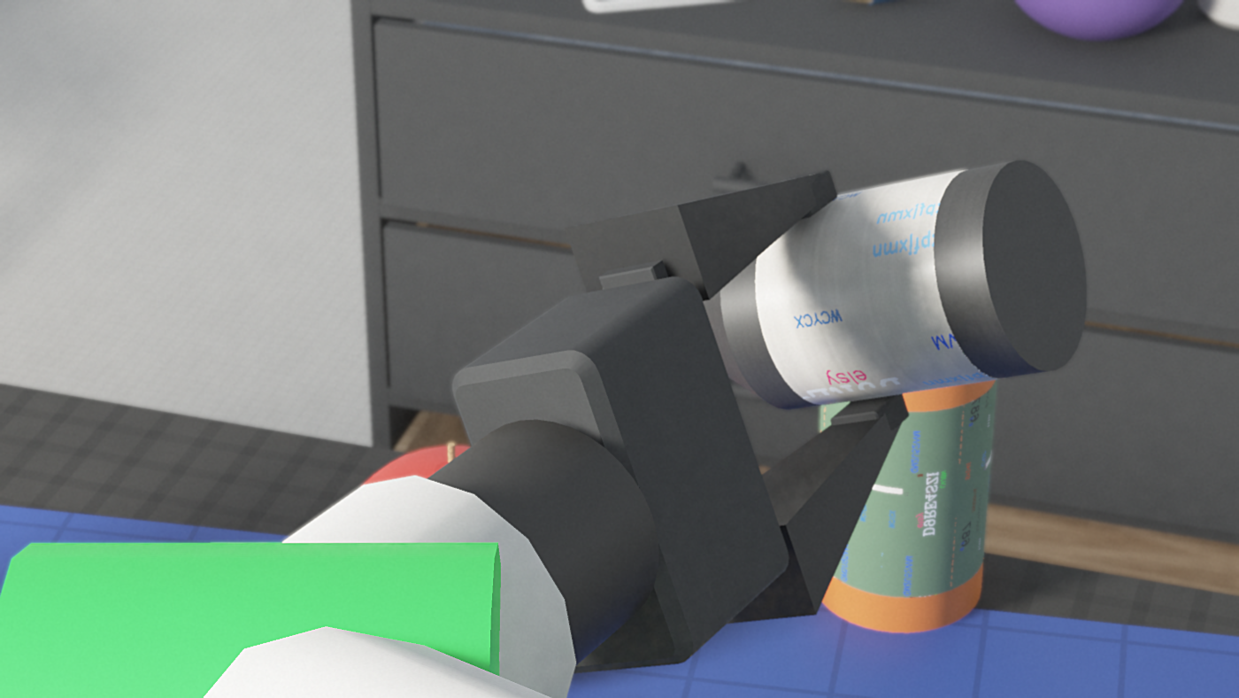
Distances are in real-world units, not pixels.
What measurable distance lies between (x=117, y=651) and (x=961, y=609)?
0.50 m

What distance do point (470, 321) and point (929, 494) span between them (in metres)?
1.15

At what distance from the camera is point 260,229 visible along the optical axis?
3117 mm

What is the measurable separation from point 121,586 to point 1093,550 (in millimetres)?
1668

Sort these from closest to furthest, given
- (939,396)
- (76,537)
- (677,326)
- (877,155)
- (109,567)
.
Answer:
(109,567), (677,326), (939,396), (76,537), (877,155)

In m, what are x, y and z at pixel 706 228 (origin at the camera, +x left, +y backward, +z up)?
(-0.022, -0.761, 0.031)

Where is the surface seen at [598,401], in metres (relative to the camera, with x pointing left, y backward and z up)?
(0.005, -0.706, -0.013)

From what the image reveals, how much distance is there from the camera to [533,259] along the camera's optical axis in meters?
2.09

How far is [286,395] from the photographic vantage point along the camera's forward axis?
9.277 feet

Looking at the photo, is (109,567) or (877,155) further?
(877,155)

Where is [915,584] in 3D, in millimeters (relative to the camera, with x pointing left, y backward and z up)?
(-103, -1025, -82)

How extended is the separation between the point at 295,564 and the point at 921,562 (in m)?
0.45

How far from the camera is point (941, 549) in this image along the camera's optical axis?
102.0 cm

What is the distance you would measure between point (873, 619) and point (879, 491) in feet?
0.18

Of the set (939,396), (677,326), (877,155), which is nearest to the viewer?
(677,326)

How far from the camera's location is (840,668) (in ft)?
3.34

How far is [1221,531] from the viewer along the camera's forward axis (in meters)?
2.03

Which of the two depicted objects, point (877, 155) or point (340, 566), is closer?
point (340, 566)

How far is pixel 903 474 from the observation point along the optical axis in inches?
39.43

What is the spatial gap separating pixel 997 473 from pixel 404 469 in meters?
1.13

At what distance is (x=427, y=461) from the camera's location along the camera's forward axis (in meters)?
0.99

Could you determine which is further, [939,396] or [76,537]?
[76,537]

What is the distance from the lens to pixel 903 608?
3.379 ft
